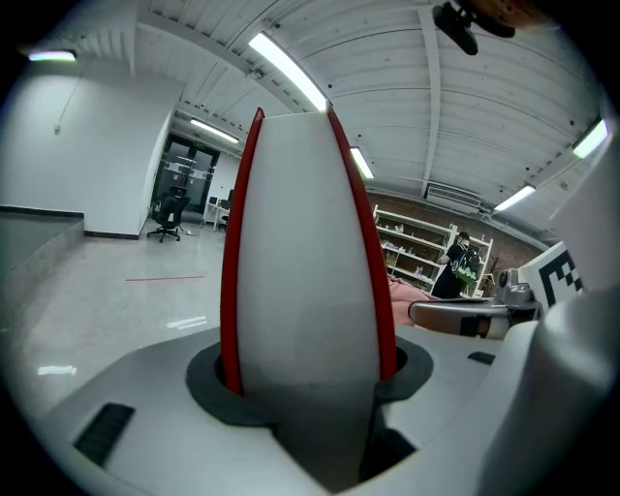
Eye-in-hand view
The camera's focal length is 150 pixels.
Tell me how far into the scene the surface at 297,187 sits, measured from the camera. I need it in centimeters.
About 6.5 cm.
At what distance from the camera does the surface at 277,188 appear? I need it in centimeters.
About 6.6 cm.
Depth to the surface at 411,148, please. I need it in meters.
About 1.997 m.
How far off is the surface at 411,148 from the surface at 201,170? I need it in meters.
About 5.496 m.
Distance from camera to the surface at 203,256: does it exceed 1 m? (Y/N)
Y.
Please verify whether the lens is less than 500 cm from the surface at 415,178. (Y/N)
Y.
